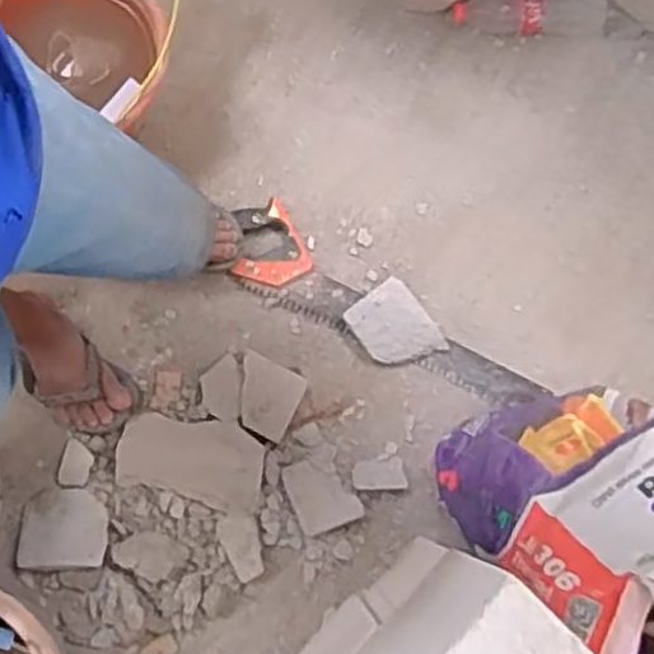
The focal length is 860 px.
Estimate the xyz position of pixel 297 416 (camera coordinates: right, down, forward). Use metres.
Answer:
(-0.045, 0.126, 1.255)

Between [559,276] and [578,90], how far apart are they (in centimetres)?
29.4

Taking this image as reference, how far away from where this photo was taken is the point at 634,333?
1318 mm

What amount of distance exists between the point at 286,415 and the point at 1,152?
0.782 metres

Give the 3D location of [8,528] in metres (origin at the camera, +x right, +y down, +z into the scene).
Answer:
(-0.437, 0.274, 1.174)

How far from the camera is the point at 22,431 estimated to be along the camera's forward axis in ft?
3.979

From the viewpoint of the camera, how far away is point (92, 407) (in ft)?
3.924

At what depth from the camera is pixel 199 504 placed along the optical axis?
4.007 ft

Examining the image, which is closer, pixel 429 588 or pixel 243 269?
pixel 429 588

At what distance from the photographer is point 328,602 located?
1224 millimetres

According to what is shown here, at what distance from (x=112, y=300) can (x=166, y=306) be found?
0.266ft

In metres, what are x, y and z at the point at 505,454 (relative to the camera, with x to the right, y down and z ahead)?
(0.221, 0.157, 1.134)

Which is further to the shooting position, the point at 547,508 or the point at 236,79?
the point at 236,79

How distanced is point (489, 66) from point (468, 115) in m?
0.087

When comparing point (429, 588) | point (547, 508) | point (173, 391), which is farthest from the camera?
point (173, 391)

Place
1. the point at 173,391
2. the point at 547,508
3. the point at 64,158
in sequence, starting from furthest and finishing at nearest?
the point at 173,391
the point at 547,508
the point at 64,158

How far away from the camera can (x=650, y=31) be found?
134.5 centimetres

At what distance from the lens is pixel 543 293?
1321 millimetres

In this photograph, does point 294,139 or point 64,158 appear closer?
point 64,158

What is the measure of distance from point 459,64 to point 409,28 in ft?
0.327

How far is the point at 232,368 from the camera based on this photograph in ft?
4.103

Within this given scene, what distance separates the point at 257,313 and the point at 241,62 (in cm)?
39.9

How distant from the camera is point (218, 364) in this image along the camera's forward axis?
4.108 ft
